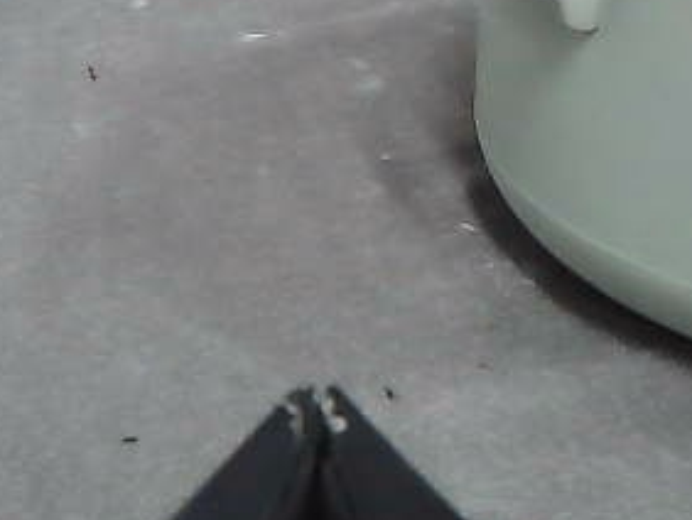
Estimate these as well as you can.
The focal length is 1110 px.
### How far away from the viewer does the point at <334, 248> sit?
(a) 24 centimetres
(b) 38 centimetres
(b)

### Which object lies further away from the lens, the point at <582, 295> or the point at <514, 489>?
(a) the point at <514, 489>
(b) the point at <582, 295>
(b)

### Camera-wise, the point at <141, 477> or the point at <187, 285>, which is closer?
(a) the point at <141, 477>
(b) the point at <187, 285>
(a)

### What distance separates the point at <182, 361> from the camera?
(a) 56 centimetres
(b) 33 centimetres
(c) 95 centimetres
(b)

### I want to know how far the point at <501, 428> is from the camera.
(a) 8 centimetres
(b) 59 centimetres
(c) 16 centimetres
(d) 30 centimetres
(d)

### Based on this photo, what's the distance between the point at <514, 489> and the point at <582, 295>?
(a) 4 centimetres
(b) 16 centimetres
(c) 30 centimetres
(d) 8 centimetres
(d)

